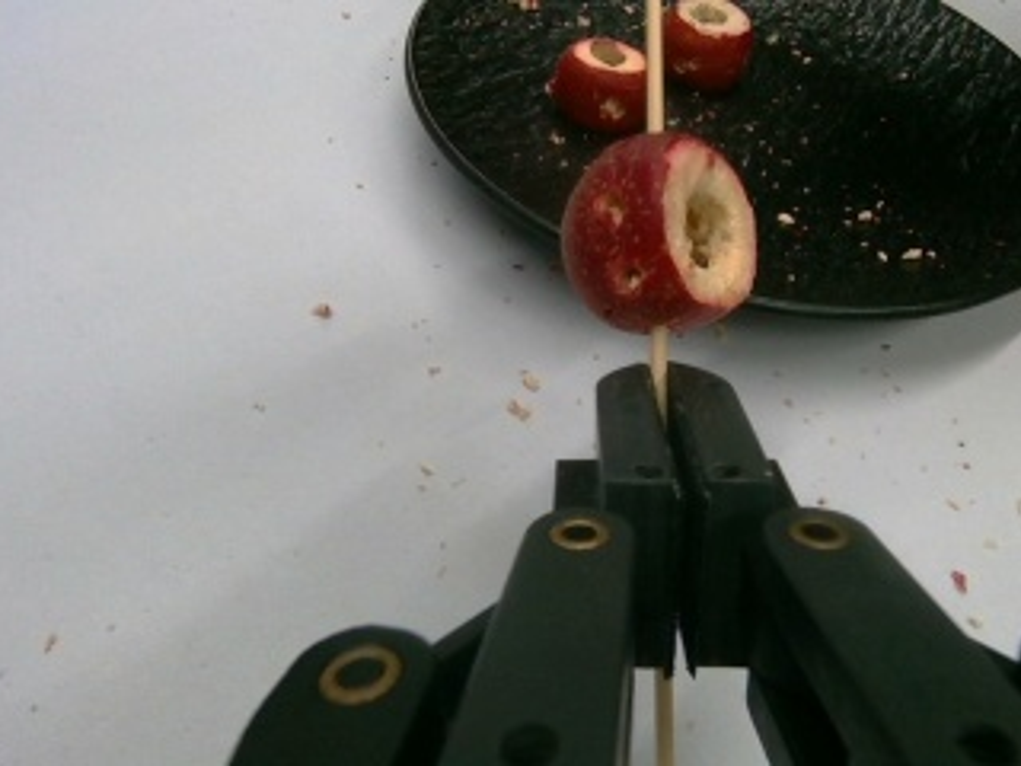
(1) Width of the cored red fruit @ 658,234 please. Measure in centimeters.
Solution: 2.4 cm.
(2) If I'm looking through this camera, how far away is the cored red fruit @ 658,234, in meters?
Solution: 0.082 m.
